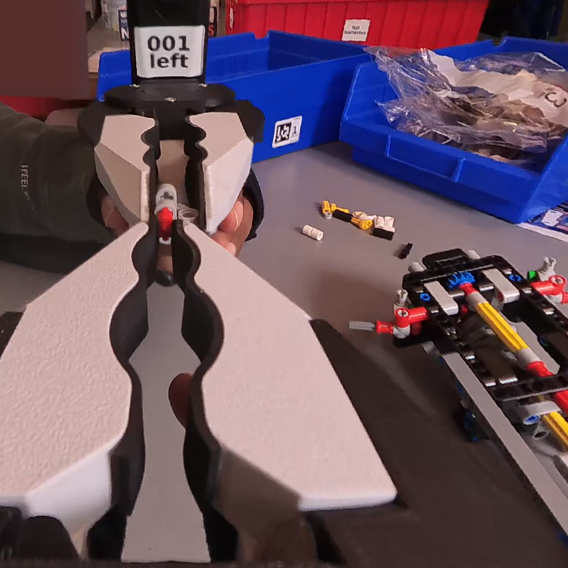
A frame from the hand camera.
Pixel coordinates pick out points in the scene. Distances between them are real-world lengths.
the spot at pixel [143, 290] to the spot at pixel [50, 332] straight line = 2.3 cm
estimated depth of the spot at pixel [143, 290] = 9.9 cm
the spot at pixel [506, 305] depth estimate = 30.1 cm
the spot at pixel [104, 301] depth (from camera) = 9.3 cm
